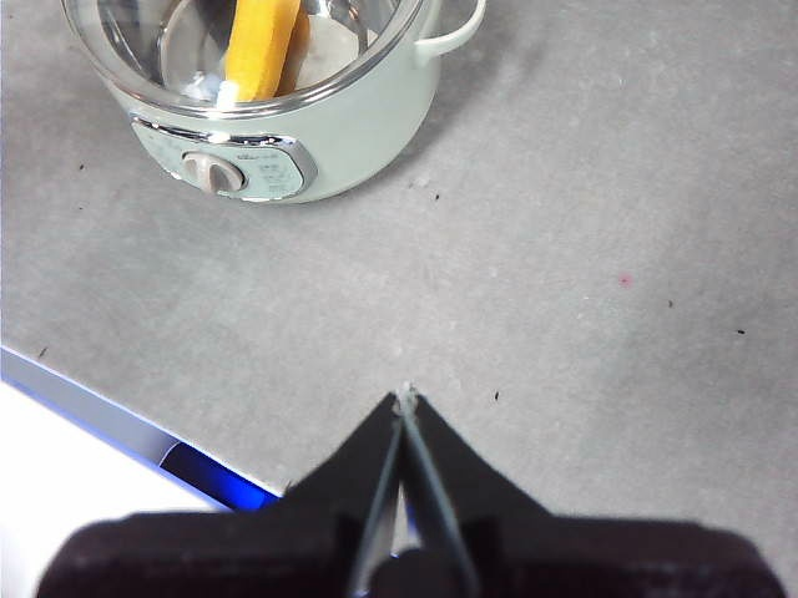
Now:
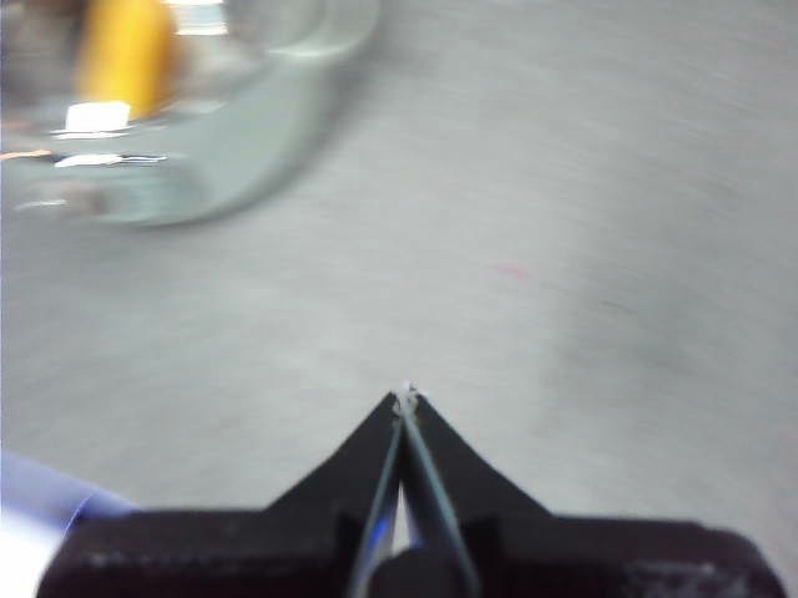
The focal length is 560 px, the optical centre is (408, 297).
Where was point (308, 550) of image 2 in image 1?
on the gripper
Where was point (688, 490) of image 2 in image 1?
out of view
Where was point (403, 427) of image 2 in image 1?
on the gripper
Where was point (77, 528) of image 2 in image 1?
on the gripper
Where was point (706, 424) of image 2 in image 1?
out of view
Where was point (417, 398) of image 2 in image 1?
on the gripper
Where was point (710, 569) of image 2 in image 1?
on the gripper
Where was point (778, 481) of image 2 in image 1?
out of view
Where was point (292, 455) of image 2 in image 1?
hidden
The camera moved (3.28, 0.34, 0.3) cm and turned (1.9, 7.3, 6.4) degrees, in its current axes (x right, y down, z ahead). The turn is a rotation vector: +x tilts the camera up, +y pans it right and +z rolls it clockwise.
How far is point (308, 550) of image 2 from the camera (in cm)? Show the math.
Match in image 1: it moves with the camera, so can't triangulate
Depth by eye ~ 5.3 cm
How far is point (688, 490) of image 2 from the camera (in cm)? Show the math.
Match in image 1: out of view, so can't triangulate
Depth by eye ~ 40.5 cm
